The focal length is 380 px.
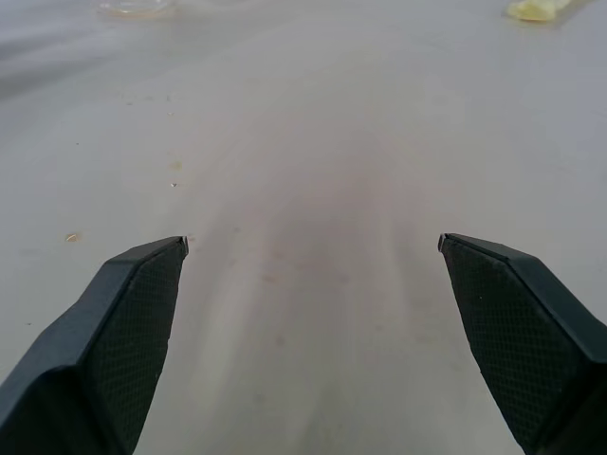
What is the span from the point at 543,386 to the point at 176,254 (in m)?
0.082

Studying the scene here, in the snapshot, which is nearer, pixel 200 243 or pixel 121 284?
pixel 121 284

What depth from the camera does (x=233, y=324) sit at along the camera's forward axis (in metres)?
0.134

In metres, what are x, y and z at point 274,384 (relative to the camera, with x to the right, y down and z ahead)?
(-0.008, 0.049, 0.117)

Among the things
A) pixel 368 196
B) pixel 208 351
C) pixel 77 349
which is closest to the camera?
pixel 77 349

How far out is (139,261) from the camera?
76mm

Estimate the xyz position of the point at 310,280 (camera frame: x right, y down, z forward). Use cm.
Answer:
(0.5, 2.1, 14.9)

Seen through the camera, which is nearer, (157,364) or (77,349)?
(77,349)

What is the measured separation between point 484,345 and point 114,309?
0.246 feet

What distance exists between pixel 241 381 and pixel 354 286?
0.179 ft

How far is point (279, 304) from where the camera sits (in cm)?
14.0

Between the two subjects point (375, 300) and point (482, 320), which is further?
point (375, 300)

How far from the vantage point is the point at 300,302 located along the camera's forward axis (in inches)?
5.55

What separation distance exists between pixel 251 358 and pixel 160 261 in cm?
5.6

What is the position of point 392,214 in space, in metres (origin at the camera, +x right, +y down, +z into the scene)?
(0.044, -0.006, 0.176)

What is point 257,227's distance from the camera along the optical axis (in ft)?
0.561

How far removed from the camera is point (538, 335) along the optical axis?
6.4 centimetres

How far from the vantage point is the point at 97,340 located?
0.190 ft

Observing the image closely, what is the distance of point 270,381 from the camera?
11.8 centimetres

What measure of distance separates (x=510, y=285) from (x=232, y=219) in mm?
127

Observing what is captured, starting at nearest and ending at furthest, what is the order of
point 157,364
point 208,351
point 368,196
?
point 157,364 < point 208,351 < point 368,196

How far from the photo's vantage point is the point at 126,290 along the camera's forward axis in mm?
67

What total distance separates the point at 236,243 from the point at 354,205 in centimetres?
6.0
